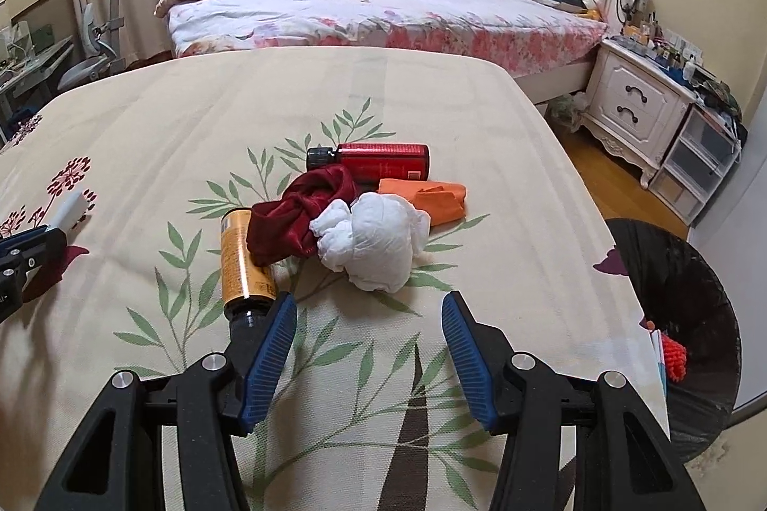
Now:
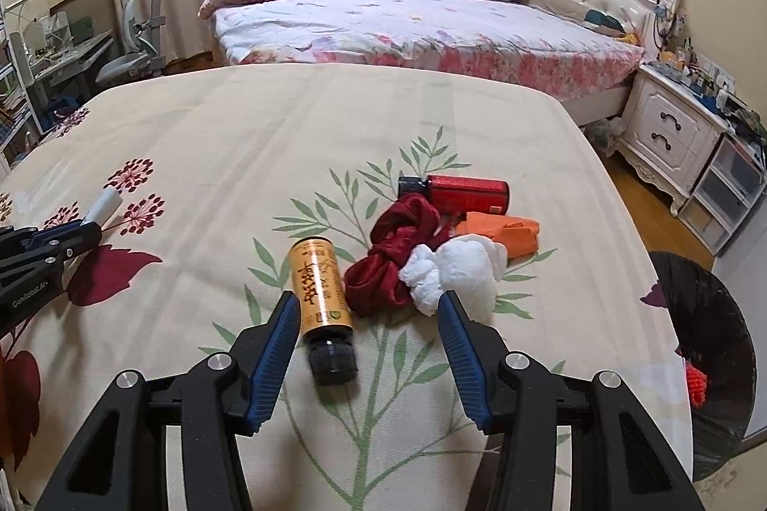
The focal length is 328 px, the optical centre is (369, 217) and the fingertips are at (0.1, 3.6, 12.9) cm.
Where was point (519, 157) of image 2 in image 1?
[452, 123]
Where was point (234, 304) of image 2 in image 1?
[148, 289]
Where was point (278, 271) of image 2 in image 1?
[185, 252]
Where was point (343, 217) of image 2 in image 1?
[254, 195]
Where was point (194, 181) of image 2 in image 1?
[124, 174]
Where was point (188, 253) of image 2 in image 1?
[111, 243]
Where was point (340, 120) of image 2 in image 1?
[266, 101]
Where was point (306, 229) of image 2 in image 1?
[217, 209]
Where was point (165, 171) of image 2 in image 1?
[100, 167]
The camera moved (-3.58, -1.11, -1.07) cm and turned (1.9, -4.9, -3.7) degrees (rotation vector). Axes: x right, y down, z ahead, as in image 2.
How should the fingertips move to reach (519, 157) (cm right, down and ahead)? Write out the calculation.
Same point in image 1: (452, 123)
Lens distortion: too large to triangulate
Depth ≈ 25.6 cm
Right of the camera ≈ 12.7 cm
Down from the camera ≈ -5.1 cm
From the fingertips = (right, down, depth) - fingertips = (12.7, -5.1, 25.6) - (0.1, 3.6, 12.9) = (12.6, -8.7, 12.7) cm
Is that point where the fingertips would close? no
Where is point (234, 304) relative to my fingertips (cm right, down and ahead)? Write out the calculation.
Same point in image 1: (148, 289)
Lens distortion: too large to triangulate
Depth ≈ 15.9 cm
Right of the camera ≈ -7.2 cm
Down from the camera ≈ 4.6 cm
From the fingertips = (right, down, depth) - fingertips = (-7.2, 4.6, 15.9) - (0.1, 3.6, 12.9) = (-7.3, 1.0, 3.0) cm
Is that point where the fingertips would close? no
